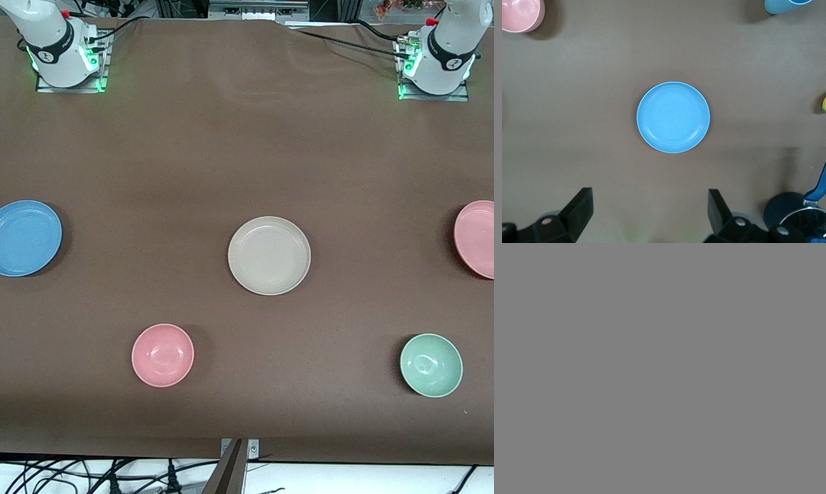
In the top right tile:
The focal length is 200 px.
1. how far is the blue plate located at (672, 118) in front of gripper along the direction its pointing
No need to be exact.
Roughly 390 millimeters.
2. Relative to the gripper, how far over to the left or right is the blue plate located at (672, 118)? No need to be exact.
36 millimeters right.
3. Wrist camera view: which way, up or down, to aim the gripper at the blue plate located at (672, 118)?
Up.
